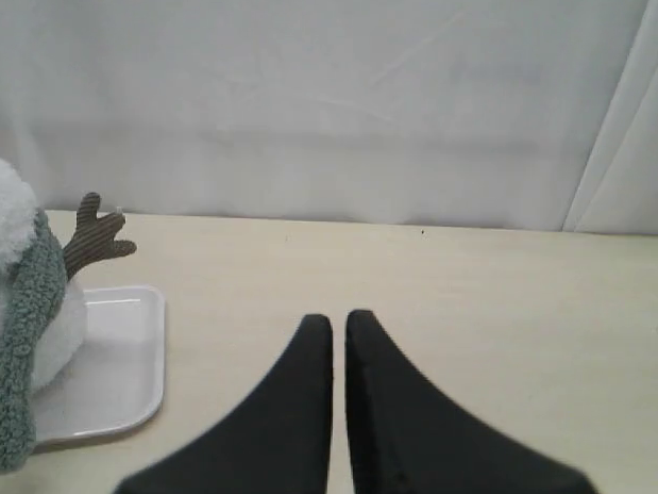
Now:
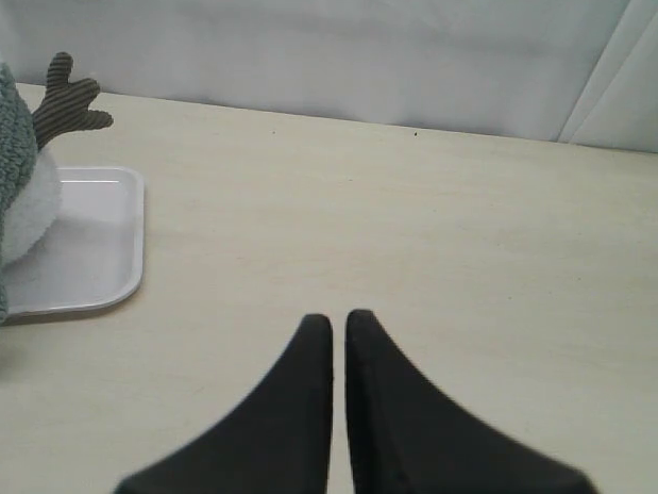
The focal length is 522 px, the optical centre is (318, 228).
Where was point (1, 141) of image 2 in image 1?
[35, 277]
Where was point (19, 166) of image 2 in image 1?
[50, 299]
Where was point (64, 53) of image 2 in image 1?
[93, 193]
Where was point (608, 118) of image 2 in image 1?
[609, 206]
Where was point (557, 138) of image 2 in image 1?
[561, 228]
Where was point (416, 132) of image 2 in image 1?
[422, 230]
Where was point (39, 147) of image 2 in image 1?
[69, 278]
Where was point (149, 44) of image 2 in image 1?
[169, 167]
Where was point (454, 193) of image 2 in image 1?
[464, 289]
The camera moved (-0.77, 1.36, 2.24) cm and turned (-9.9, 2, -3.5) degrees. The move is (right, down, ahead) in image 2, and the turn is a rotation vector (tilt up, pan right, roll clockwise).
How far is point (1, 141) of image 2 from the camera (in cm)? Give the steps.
Match in image 1: (35, 277)
Lens distortion: small
With the camera's turn undone = (35, 277) rotated by (9.9, -2, 3.5) degrees = (11, 168)
Disparity in y = 168 - 141 = 27 px
Pixels from centre = 168 - 228 = -60 px
Depth = (focal length × move down - pixels from centre × move ahead) / disparity = (522 × 1.36 - (-60) × 2.24) / 27 = (709.92 - (-134.4)) / 27 = 844.32 / 27 = 31.3 cm
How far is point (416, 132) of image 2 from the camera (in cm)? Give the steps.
Match in image 1: (422, 230)
Lens distortion: small
With the camera's turn undone = (422, 230) rotated by (9.9, -2, 3.5) degrees = (407, 145)
Disparity in y = 145 - 132 = 13 px
Pixels from centre = 145 - 228 = -83 px
Depth = (focal length × move down - pixels from centre × move ahead) / disparity = (522 × 1.36 - (-83) × 2.24) / 13 = (709.92 - (-185.92)) / 13 = 895.84 / 13 = 68.9 cm
